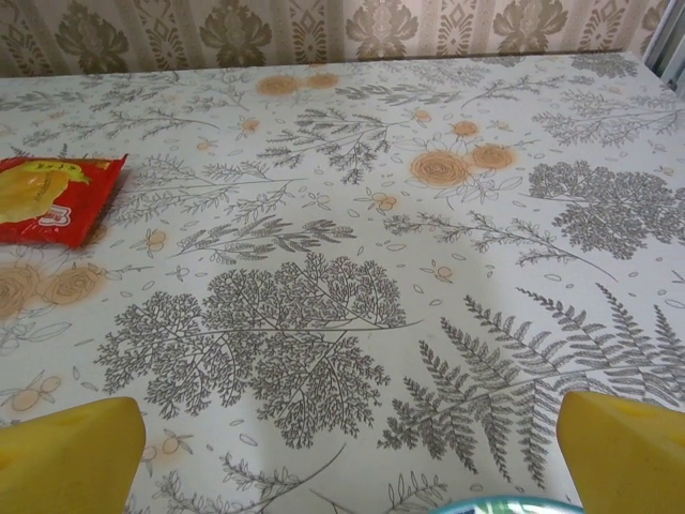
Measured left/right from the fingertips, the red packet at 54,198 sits 18.5 cm to the left.
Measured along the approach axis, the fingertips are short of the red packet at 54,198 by 18.6 cm.
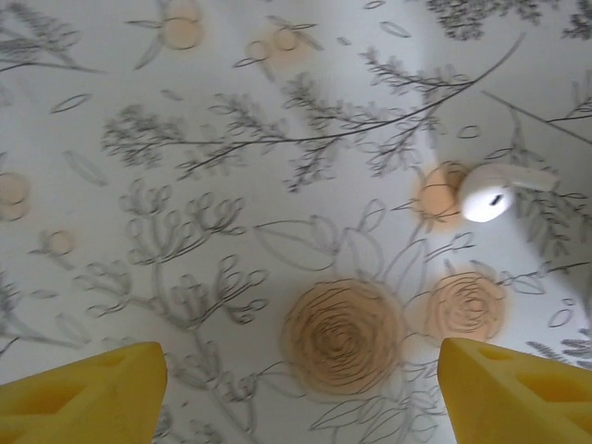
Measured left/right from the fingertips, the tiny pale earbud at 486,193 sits 5.2 cm to the right.
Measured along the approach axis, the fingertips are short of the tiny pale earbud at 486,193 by 2.6 cm.
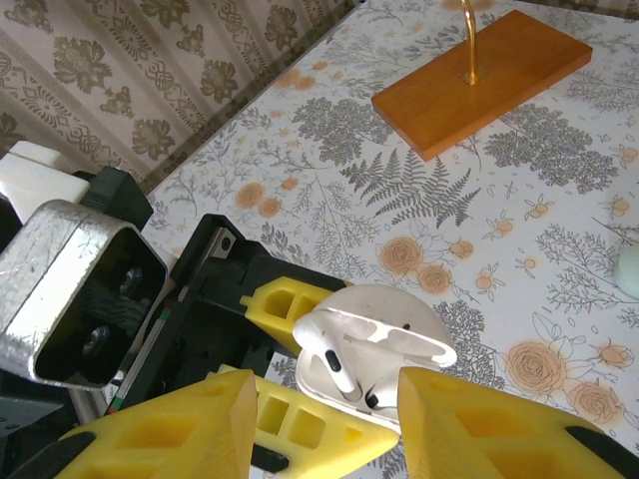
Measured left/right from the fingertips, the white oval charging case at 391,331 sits 2.0 cm to the right.
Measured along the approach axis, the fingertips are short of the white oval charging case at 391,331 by 2.4 cm.
